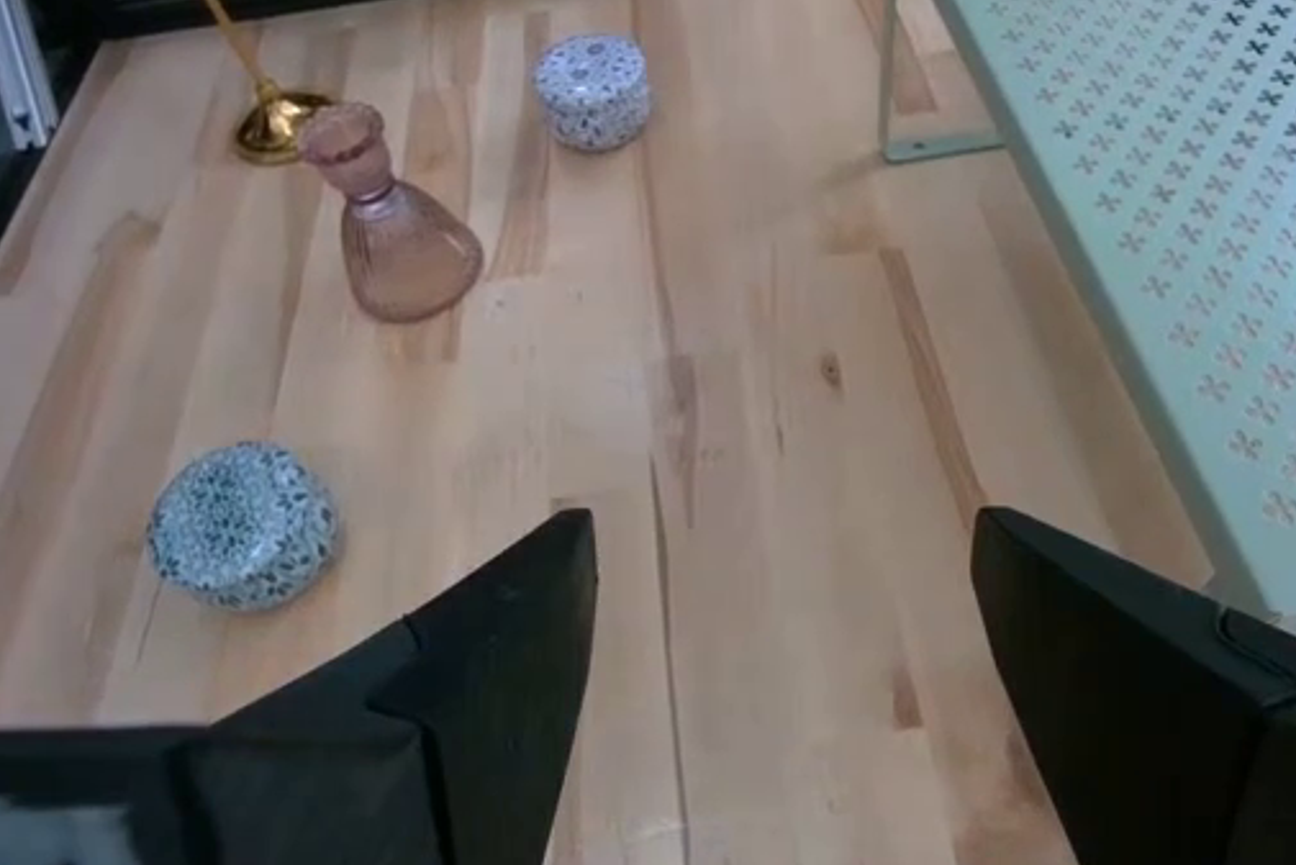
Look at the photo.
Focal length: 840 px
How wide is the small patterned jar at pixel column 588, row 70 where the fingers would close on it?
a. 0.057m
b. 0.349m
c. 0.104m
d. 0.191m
a
